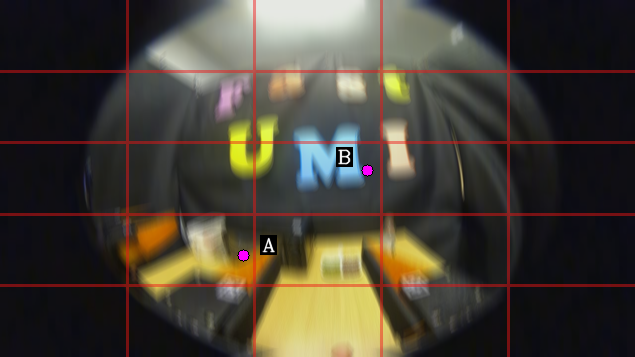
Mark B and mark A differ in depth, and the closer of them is mark A.
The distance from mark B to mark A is 708 millimeters.
